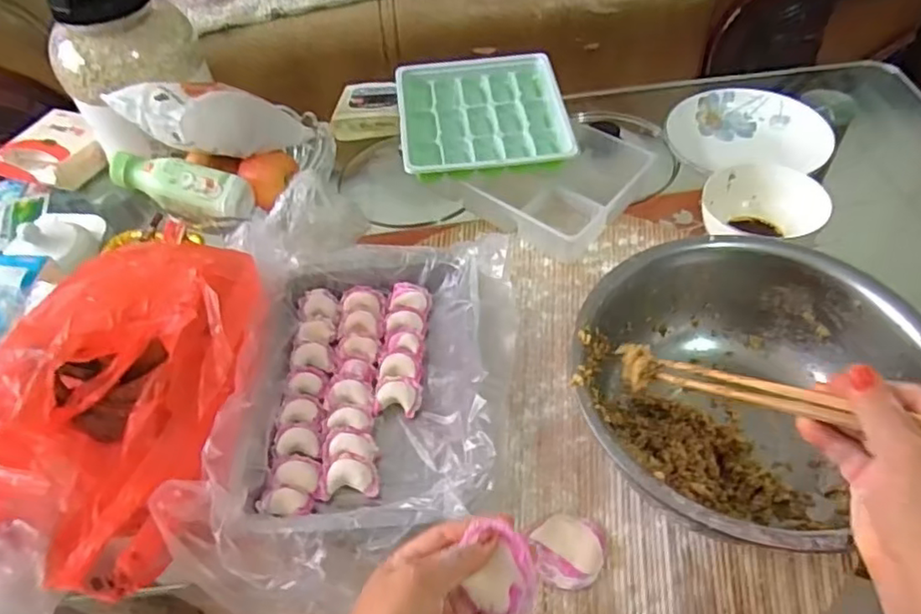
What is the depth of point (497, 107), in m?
0.740
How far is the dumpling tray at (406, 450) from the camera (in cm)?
58.8
